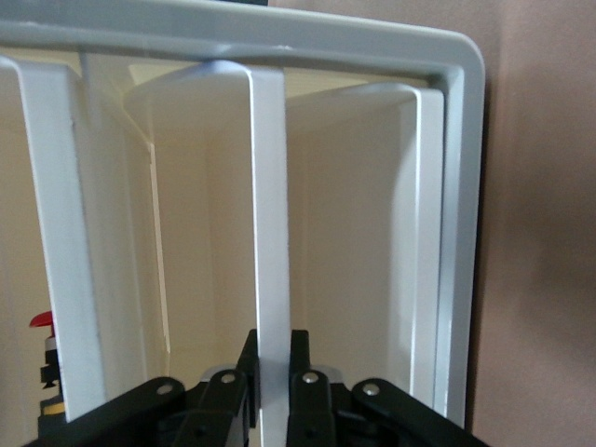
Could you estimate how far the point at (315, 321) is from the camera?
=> Approx. 267mm.
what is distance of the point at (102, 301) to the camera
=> Approx. 123mm.
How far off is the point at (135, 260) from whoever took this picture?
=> Approx. 190mm.
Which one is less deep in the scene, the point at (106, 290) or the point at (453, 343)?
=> The point at (106, 290).
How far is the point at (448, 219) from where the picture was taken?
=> Approx. 153mm.
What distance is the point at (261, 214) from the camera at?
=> Approx. 123mm.
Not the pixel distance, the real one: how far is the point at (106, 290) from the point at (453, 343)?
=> Approx. 143mm.
